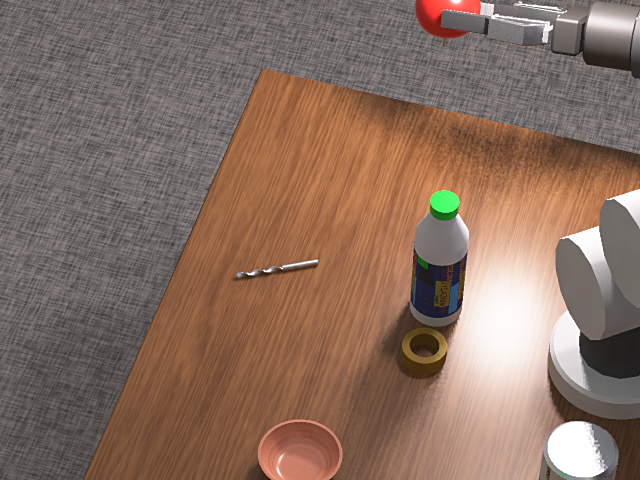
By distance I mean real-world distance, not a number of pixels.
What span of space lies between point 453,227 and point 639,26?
320 millimetres

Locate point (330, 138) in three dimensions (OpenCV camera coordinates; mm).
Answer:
(12, -117, 2809)

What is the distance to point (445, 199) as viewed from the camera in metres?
2.523

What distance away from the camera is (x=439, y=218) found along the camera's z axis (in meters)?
2.520

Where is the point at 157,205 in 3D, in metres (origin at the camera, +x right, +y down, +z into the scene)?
(-0.236, -0.050, 3.549)

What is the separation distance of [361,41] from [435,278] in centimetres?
124.7

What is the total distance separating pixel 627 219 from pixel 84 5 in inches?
66.32

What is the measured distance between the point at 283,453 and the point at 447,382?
0.198m

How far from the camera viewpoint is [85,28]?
3778 millimetres

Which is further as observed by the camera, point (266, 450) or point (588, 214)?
point (588, 214)

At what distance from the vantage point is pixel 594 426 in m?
2.419

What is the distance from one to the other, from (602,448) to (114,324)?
1156mm

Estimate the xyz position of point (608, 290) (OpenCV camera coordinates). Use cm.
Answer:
(28.5, 5.0, 241.7)

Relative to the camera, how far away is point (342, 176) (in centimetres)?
277.2

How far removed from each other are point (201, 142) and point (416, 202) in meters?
0.931

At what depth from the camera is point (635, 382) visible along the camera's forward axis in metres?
2.548

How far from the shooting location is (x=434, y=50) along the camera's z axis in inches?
148.04

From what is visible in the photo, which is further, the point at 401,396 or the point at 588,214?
the point at 588,214

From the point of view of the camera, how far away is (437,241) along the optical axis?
2537 mm

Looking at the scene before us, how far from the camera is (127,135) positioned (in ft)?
11.929
